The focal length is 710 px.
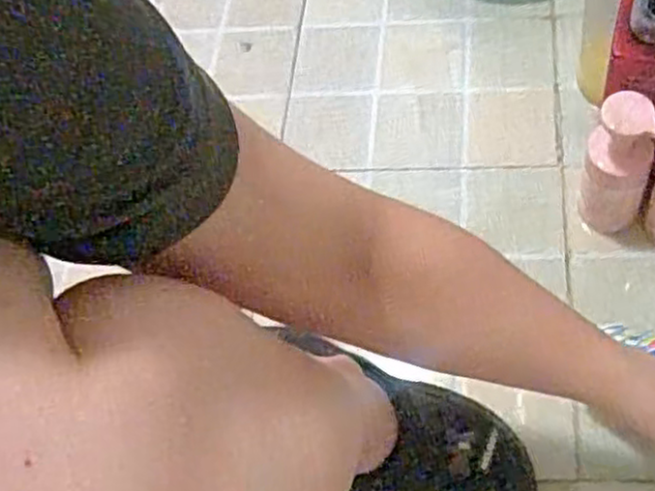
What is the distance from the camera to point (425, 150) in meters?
0.75

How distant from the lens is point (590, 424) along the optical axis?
58.7cm

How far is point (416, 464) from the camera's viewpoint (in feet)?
1.70

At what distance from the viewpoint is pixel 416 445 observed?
1.722ft

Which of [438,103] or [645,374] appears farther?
[438,103]

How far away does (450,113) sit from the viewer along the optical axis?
762 mm

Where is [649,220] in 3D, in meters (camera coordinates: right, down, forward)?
(0.310, -0.022, 0.650)

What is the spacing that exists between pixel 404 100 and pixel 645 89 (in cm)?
30.9

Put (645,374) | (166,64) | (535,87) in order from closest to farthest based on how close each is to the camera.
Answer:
(166,64)
(645,374)
(535,87)

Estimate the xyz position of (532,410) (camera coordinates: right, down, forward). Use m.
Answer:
(0.173, 0.139, 0.596)

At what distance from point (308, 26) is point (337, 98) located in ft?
0.34

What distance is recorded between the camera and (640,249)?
63.9 cm

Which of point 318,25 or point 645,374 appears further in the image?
point 318,25

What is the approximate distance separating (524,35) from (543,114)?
0.369 feet

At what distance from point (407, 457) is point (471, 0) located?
553mm

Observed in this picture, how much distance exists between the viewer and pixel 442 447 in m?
0.54

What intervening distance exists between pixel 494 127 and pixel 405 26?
177mm

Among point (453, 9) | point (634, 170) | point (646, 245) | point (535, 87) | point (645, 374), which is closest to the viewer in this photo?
point (645, 374)

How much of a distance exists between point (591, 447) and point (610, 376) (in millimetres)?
201

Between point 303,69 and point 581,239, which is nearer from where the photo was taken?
point 581,239

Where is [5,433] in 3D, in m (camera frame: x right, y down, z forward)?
(-0.060, 0.035, 0.154)

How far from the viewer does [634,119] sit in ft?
1.69

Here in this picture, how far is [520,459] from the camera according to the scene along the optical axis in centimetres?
57.9
